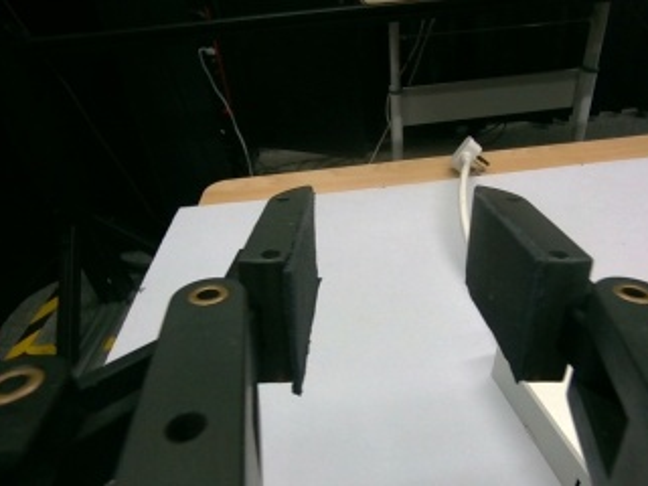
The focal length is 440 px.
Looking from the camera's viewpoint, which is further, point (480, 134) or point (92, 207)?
point (480, 134)

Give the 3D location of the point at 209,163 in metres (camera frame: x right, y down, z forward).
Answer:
(-0.383, -0.271, 1.527)

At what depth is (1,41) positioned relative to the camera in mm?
1018

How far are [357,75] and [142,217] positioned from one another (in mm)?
1104

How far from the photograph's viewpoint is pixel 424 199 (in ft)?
1.35

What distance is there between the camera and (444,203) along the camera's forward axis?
1.308ft

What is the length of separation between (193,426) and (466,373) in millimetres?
214

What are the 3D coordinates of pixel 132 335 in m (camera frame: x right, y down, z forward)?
(-0.127, 0.061, 0.304)

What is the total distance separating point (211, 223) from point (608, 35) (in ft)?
7.33

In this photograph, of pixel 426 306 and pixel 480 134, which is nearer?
pixel 426 306

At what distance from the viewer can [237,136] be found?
1.93 m

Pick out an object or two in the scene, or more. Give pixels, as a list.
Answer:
- plug (466, 154)

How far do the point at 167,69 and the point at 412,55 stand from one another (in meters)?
1.10

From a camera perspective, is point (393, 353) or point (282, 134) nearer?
point (393, 353)

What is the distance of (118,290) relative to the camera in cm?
141.7

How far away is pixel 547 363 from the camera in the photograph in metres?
0.08

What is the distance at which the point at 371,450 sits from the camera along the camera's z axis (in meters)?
0.21

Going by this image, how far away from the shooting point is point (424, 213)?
1.278ft
